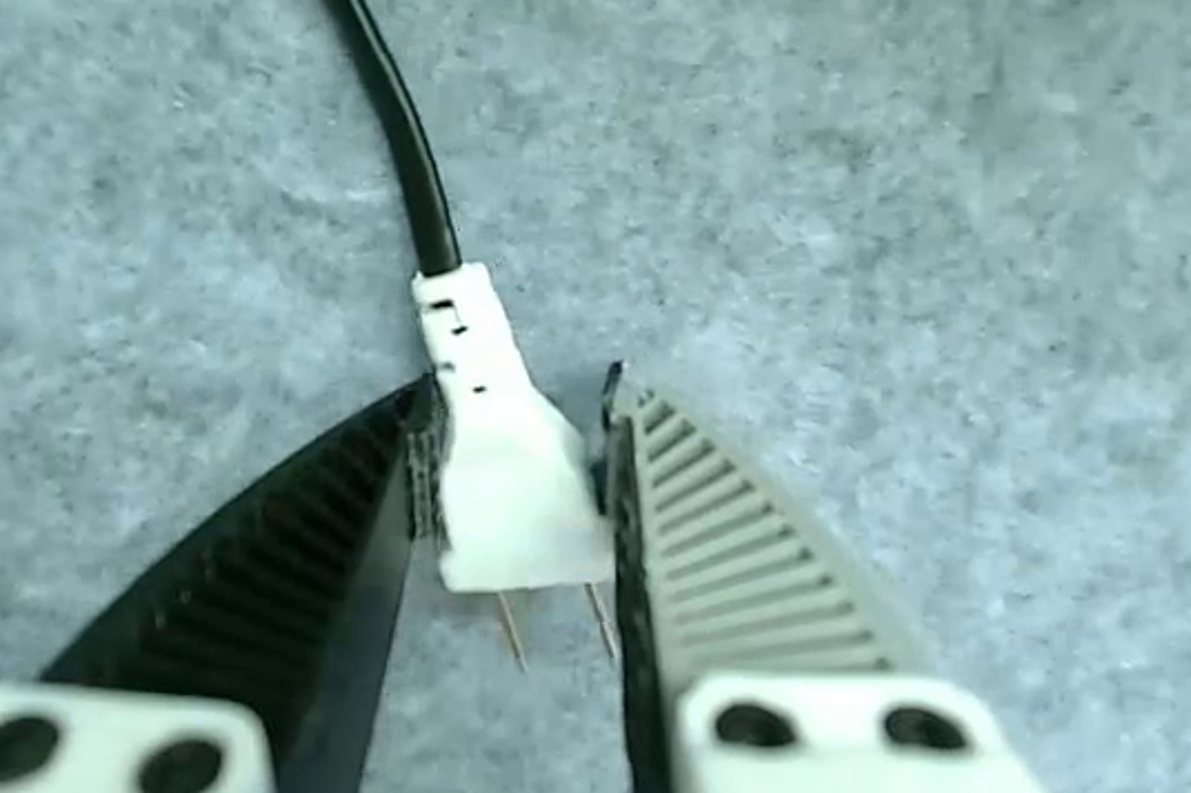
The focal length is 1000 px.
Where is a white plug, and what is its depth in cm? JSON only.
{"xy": [525, 527], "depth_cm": 12.7}
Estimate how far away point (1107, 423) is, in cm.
15.4
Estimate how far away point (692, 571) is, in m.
0.094
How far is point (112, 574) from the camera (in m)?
0.138
